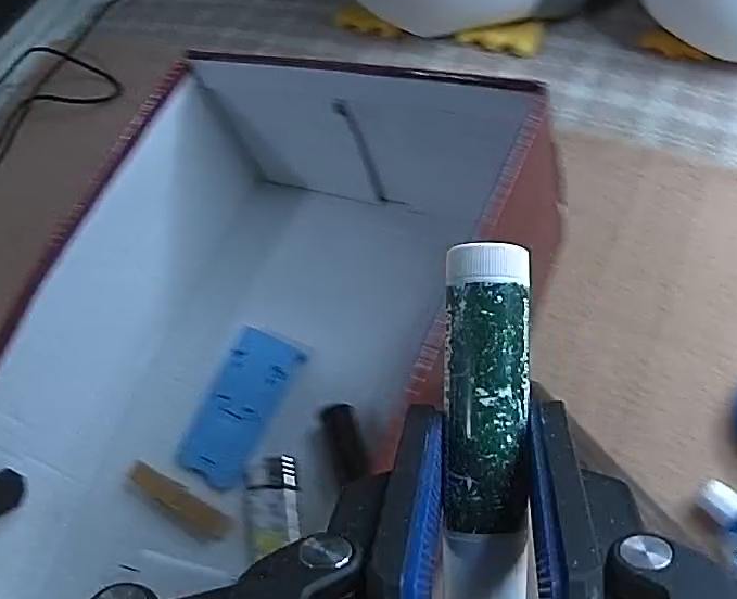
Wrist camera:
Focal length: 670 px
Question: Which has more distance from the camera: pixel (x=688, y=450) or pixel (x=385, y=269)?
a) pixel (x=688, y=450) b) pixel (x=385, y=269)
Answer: b) pixel (x=385, y=269)

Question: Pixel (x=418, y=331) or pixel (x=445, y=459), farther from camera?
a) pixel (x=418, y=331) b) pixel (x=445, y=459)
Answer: a) pixel (x=418, y=331)

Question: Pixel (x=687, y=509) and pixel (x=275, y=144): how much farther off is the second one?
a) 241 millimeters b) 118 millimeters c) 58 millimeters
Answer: b) 118 millimeters

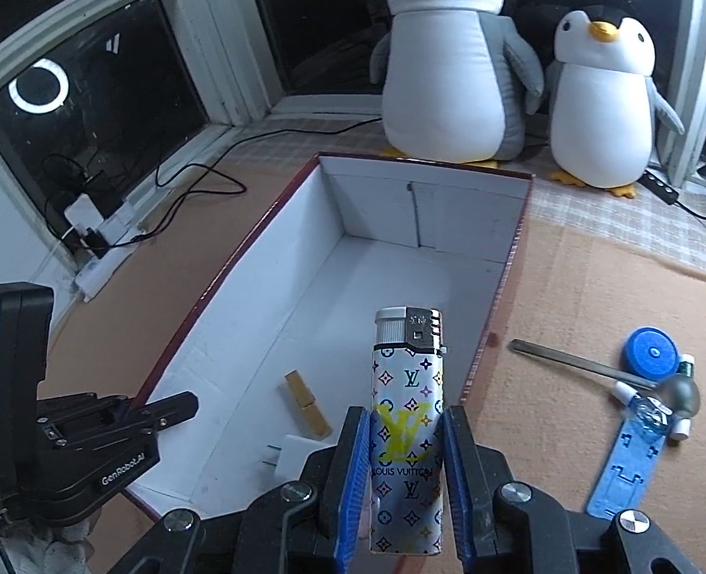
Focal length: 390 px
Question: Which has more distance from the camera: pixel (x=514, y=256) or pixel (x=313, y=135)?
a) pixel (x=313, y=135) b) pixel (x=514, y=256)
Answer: a) pixel (x=313, y=135)

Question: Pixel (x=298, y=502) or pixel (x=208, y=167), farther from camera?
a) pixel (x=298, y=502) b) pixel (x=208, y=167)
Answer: b) pixel (x=208, y=167)

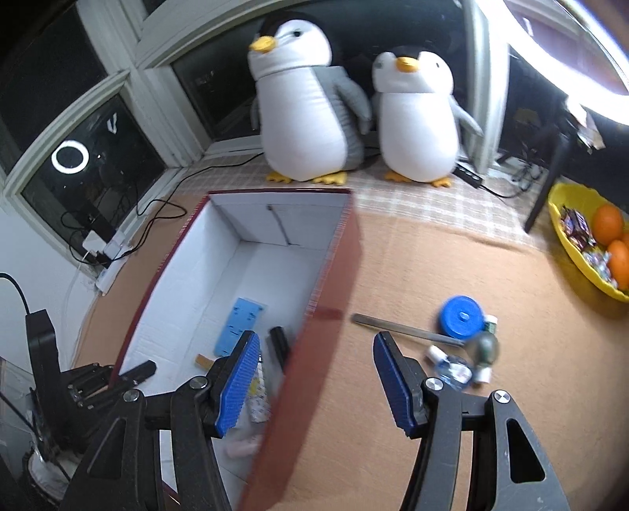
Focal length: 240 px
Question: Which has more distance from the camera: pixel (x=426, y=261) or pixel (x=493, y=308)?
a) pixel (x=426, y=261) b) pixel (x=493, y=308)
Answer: a) pixel (x=426, y=261)

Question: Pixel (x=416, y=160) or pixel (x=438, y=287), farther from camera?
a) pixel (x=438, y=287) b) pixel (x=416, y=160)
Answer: b) pixel (x=416, y=160)

